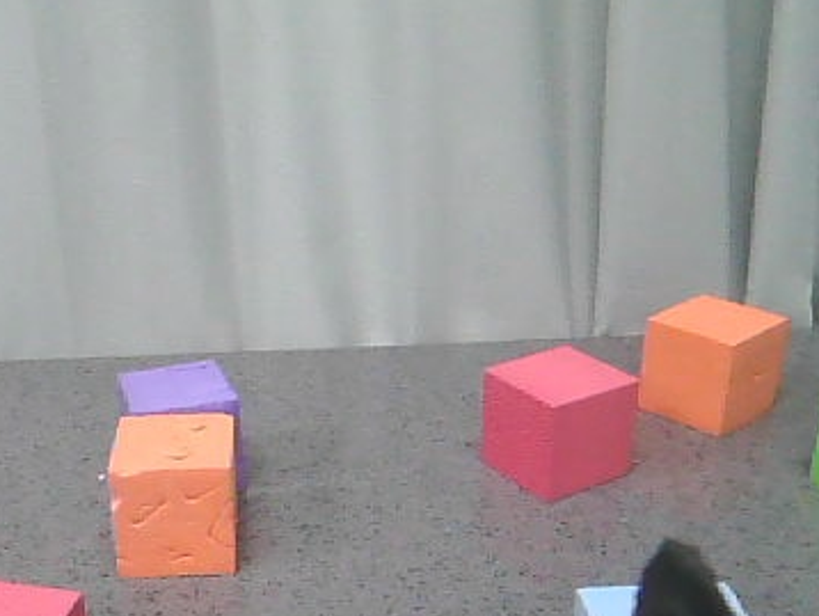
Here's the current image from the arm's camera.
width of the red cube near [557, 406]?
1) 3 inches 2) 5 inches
1) 3 inches
